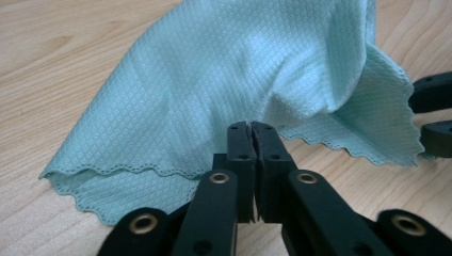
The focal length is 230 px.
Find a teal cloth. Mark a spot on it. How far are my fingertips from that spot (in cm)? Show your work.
Where the fingertips would meet: at (245, 143), depth ≈ 11.4 cm
Teal cloth: at (276, 62), depth ≈ 12.4 cm
Forward = object depth − fingertip depth = 12.4 − 11.4 = 1.0 cm
Right of the fingertips ≈ 1.7 cm
Down from the fingertips ≈ -4.3 cm
Total distance = √(forward² + right² + down²) = √(1.0² + 1.7² + (-4.3)²) = 4.7 cm
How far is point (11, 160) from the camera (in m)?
0.113
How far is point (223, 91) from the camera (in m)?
0.111
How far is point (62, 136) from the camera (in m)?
0.122
